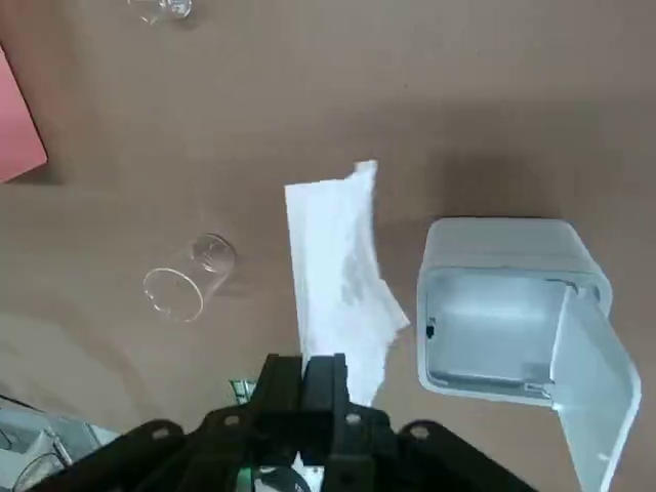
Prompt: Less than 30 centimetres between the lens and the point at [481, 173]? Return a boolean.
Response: false

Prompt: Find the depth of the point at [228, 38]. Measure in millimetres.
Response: roughly 401 millimetres

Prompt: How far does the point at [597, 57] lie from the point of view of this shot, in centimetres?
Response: roughly 32.9 centimetres

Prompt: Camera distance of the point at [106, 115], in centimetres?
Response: roughly 48.3 centimetres

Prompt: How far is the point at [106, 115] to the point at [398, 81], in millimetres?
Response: roughly 357 millimetres

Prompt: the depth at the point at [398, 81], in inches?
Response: roughly 14.9 inches

